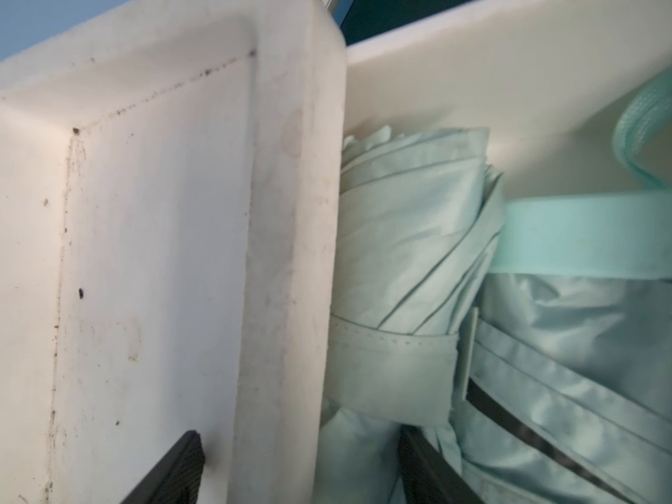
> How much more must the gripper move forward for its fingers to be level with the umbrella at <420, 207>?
2.0 cm.
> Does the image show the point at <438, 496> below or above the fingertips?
Below.
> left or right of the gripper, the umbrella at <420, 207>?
Right.
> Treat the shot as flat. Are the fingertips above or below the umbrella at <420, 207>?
Below.
